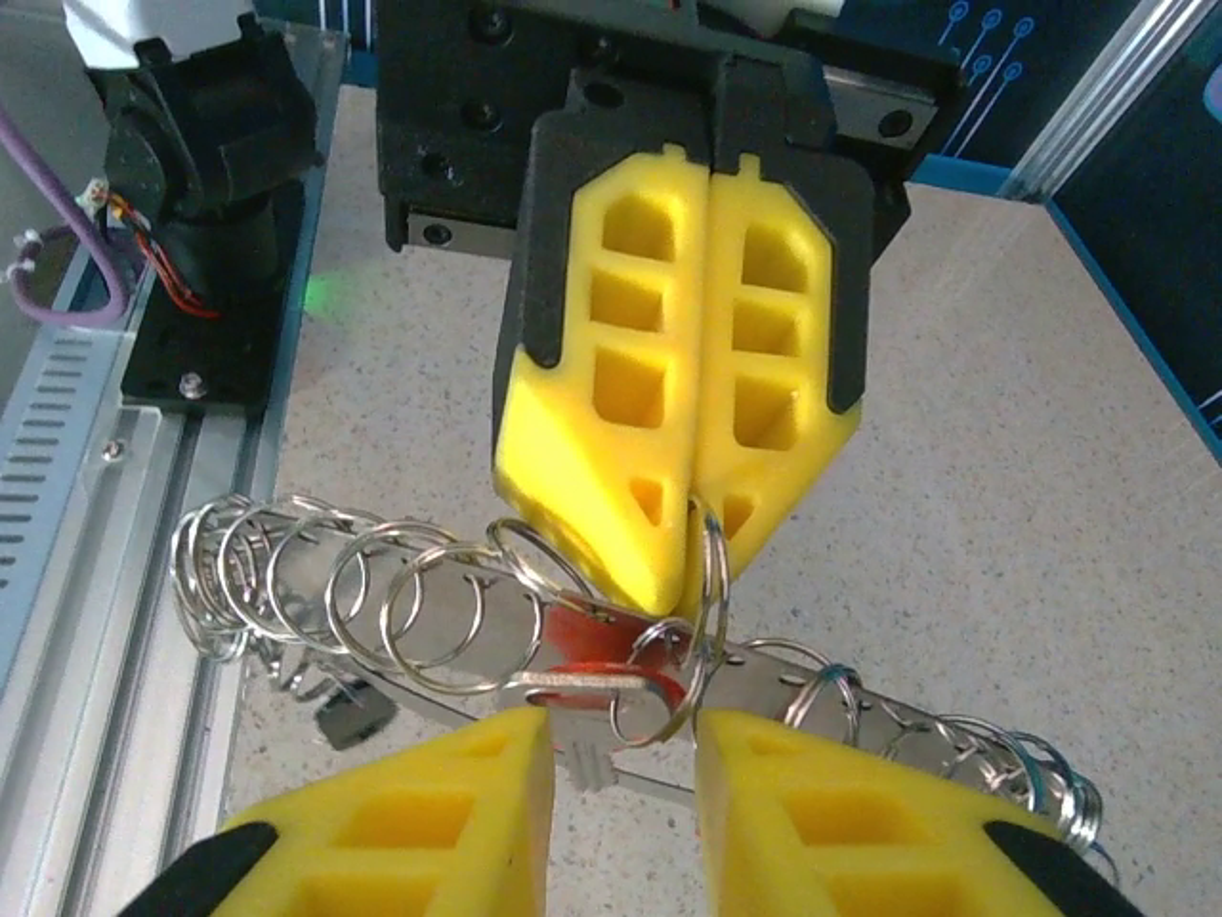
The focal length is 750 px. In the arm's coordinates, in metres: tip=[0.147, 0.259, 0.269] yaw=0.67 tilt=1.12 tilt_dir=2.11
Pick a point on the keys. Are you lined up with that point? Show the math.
Keys: pixel (611, 640)
Where the gripper would land if it went straight down: below the picture
Gap right in the picture ≈ -0.001 m
Gap up in the picture ≈ 0.017 m
Picture right, in the arm's axes = (cos(yaw), sin(yaw)) = (cos(0.67), sin(0.67)) = (0.784, 0.621)
Picture up, in the arm's axes = (-sin(yaw), cos(yaw)) = (-0.621, 0.784)
Move = gap right · picture right + gap up · picture up = -0.001 · (0.784, 0.621) + 0.017 · (-0.621, 0.784) = (-0.011, 0.013) m
New position = tip + move = (0.147, 0.259) + (-0.011, 0.013) = (0.136, 0.272) m
Distance to move = √((-0.011)² + 0.013²) = 0.017 m
Lined up (within 0.02 m)? 0.017 < 0.02, so yes
